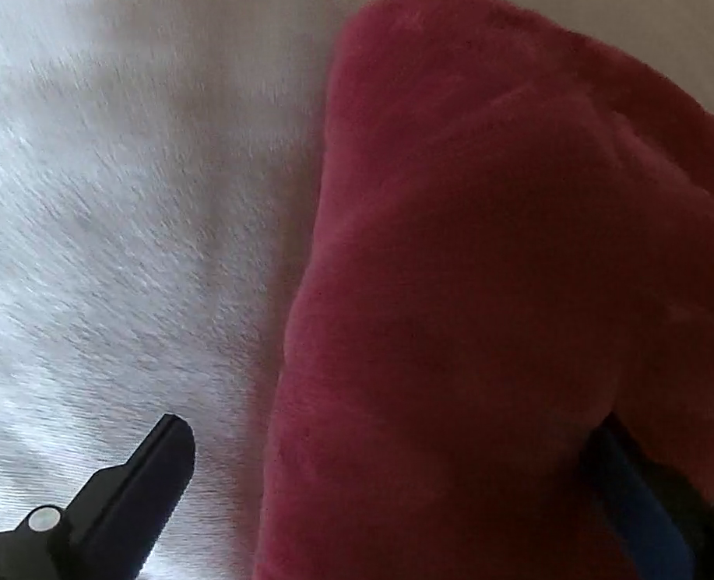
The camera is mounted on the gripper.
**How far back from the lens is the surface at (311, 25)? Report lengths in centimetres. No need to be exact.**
16 centimetres

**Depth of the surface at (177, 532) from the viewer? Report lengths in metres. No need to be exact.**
0.14 metres

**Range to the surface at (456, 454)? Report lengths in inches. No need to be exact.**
4 inches

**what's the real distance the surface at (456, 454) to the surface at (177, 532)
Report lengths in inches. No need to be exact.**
4 inches

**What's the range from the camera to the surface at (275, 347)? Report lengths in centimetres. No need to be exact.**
15 centimetres

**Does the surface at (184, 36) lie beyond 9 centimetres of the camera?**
yep

